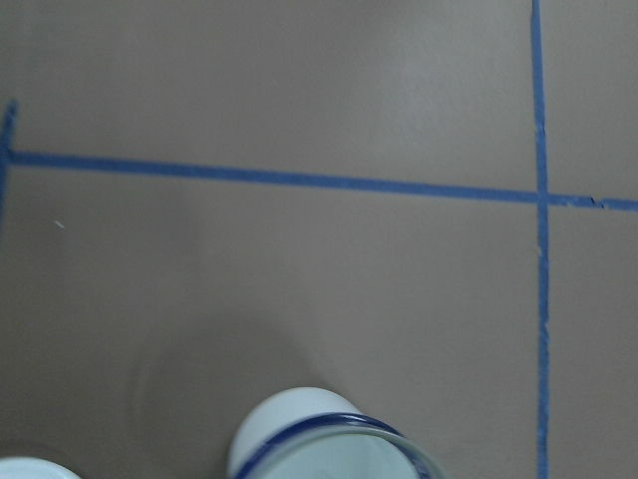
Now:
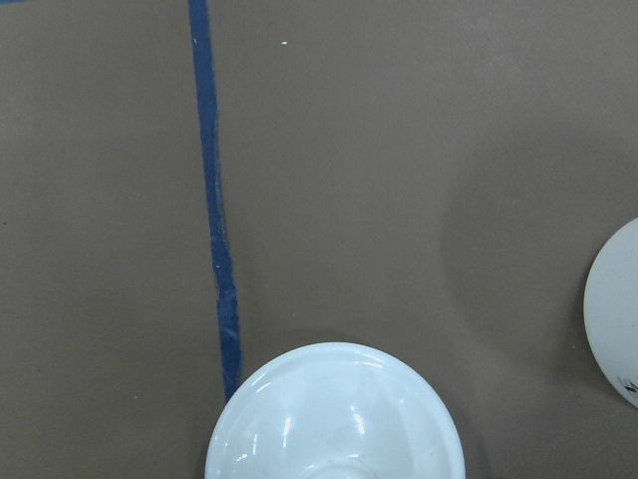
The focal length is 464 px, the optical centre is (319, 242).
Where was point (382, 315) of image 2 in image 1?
[92, 439]
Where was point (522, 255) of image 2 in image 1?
[205, 407]
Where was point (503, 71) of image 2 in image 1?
[224, 271]
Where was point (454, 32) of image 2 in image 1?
[194, 237]
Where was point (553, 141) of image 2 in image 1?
[247, 327]
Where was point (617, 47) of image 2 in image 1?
[309, 266]
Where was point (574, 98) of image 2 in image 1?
[270, 298]
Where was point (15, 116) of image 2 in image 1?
out of view
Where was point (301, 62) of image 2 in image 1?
[73, 240]
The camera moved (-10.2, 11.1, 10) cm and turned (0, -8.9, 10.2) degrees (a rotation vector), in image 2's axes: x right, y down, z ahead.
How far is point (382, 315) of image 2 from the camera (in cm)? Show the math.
Same point in image 1: (92, 439)
Lens distortion: small
Corrected for the turn = (92, 439) rotated by (0, 8.9, -10.2) degrees = (211, 457)
Parallax in x = 211 − 382 = -171 px
Pixels from centre = 211 − 319 = -108 px
Depth = (focal length × move right − pixels from centre × move ahead) ÷ parallax = (464 × (-10.2) − (-108) × 10) ÷ (-171) = (-4732.8 − (-1080)) ÷ (-171) = -3652.8 ÷ (-171) = 21.4 cm
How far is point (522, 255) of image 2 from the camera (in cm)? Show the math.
Same point in image 1: (205, 407)
Lens distortion: small
Corrected for the turn = (205, 407) rotated by (0, 8.9, -10.2) degrees = (309, 415)
Parallax in x = 309 − 522 = -213 px
Pixels from centre = 309 − 319 = -10 px
Depth = (focal length × move right − pixels from centre × move ahead) ÷ parallax = (464 × (-10.2) − (-10) × 10) ÷ (-213) = (-4732.8 − (-100)) ÷ (-213) = -4632.8 ÷ (-213) = 21.8 cm
